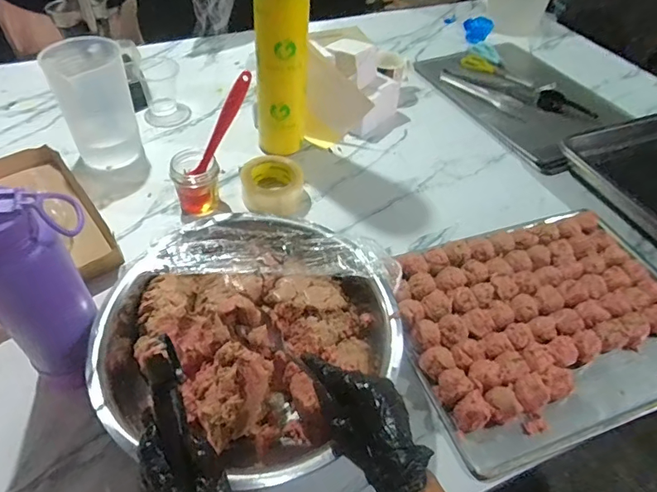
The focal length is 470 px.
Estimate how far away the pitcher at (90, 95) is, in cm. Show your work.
Opposite edges: (68, 39), (127, 166)
True span ≈ 26.2 cm
Span in the image = √((127 - 68)² + (166 - 39)²) = 140 px
Depth = focal length × true span / span in the image = 470 × 26.2 / 140 = 88.0 cm
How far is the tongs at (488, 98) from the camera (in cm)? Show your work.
Opposite edges: (441, 72), (524, 113)
True span ≈ 22.5 cm
Span in the image = √((524 - 441)² + (113 - 72)²) = 93 px
Depth = focal length × true span / span in the image = 470 × 22.5 / 93 = 113.7 cm
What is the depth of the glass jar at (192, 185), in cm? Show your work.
Opposite edges: (194, 149), (194, 217)
True span ≈ 11.8 cm
Span in the image = 217 - 149 = 68 px
Depth = focal length × true span / span in the image = 470 × 11.8 / 68 = 81.6 cm
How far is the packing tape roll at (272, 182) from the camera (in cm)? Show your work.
Opposite edges: (241, 184), (303, 184)
True span ≈ 11.1 cm
Span in the image = 303 - 241 = 62 px
Depth = focal length × true span / span in the image = 470 × 11.1 / 62 = 84.1 cm
